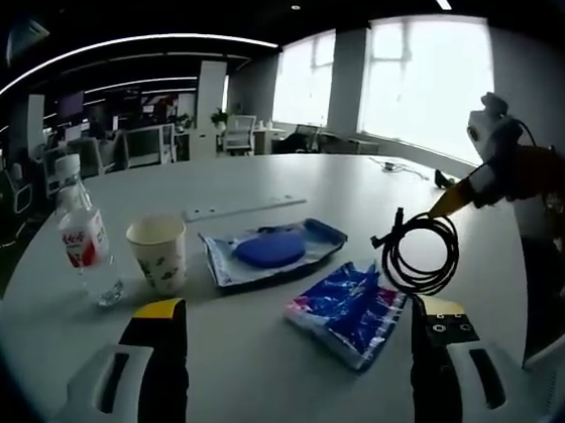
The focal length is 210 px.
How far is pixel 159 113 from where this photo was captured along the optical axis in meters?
4.67

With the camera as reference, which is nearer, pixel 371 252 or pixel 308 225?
pixel 371 252

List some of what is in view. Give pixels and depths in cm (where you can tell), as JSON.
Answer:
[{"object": "table", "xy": [352, 178], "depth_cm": 78.5}, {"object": "blue packet", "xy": [348, 311], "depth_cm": 19.7}, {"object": "coiled black cable", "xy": [419, 255]}, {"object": "blue pouch", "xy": [271, 251], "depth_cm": 30.5}]

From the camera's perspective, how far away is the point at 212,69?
14.366 feet

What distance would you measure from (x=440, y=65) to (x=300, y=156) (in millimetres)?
2077

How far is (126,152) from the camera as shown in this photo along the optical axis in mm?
1661

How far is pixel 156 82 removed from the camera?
4.28 meters

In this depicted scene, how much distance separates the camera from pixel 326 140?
8.722 ft

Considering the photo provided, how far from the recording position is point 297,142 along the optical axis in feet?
8.48

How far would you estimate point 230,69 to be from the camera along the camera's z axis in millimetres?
5014

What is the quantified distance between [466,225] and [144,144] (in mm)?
2416

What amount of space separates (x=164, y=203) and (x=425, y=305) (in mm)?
516

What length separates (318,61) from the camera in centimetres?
295.4

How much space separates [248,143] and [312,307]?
3201mm

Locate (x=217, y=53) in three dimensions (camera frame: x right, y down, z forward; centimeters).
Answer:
(-159.3, -372.9, 389.6)

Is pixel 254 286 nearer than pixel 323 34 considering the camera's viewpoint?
Yes

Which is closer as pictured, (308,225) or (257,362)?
(257,362)

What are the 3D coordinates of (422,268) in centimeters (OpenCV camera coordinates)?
(23.4, 9.7, 29.6)
